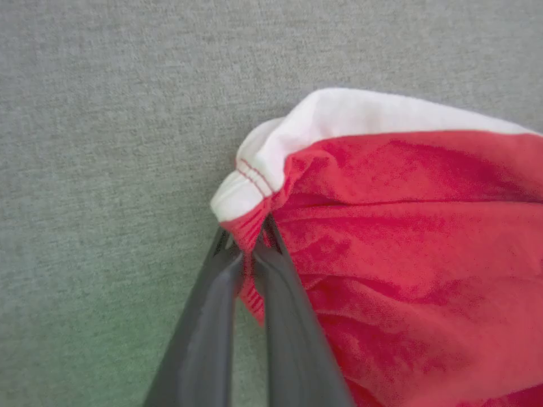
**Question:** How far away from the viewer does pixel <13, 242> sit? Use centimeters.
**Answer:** Approximately 8.2 cm.

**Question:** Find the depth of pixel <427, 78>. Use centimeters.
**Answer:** Approximately 13.3 cm.

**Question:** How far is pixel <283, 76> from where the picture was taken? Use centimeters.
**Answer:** Approximately 11.2 cm.

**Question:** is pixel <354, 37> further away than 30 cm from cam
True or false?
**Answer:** False.

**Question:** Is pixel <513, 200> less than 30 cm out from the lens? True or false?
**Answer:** True.

